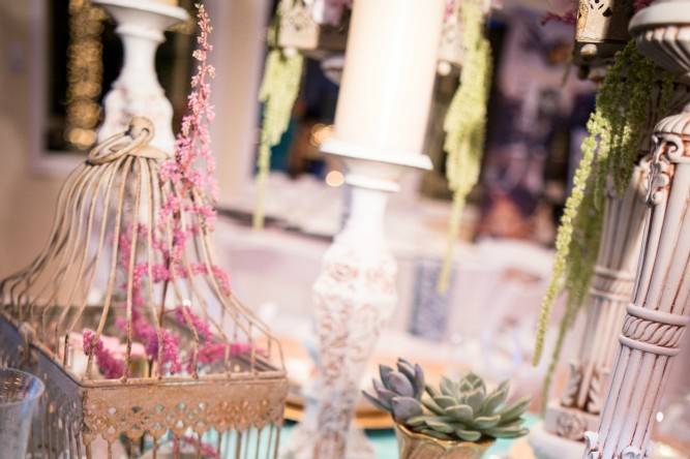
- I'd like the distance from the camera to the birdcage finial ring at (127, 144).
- Around 77.0 centimeters.
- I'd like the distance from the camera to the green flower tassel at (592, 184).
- Around 82.7 centimeters.
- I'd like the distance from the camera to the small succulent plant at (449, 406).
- Around 74.5 centimeters.
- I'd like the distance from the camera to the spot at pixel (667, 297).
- Around 67.2 centimeters.
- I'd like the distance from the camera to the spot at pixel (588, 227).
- Around 88.1 centimeters.
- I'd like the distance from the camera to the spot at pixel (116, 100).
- Around 94.1 centimeters.
